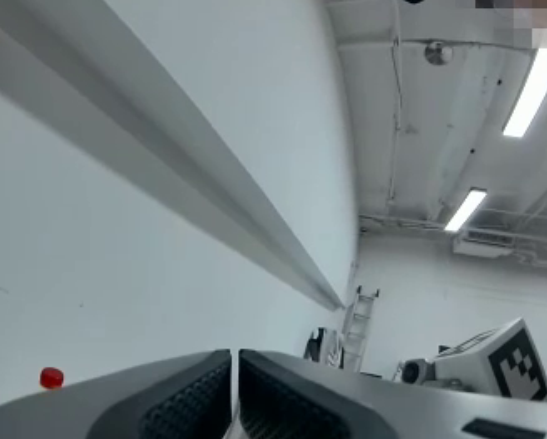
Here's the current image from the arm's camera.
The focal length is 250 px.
Prompt: Tell me which of the point at (x=306, y=49) and the point at (x=195, y=7) sits nearer to the lens.
Response: the point at (x=195, y=7)

Prompt: What depth does the camera see the point at (x=264, y=306) at? A rough figure will do.
Response: 128 centimetres

Prompt: What's the camera depth reading for the point at (x=240, y=339)? A rough figure will do.
Response: 107 centimetres

Prompt: depth from camera for the point at (x=306, y=307)
A rough figure will do.
Response: 217 centimetres

Prompt: Can you tell me which is farther away, the point at (x=210, y=65) or the point at (x=336, y=80)?
Response: the point at (x=336, y=80)

Prompt: Estimate, in the real 3D scene, the distance from the point at (x=306, y=307) to the point at (x=240, y=339). A rough figure will do.
Response: 121 centimetres

Prompt: I need the actual distance from the point at (x=210, y=65) to the point at (x=306, y=49), not the on-screen one. A rough figure will do.
Response: 80 centimetres

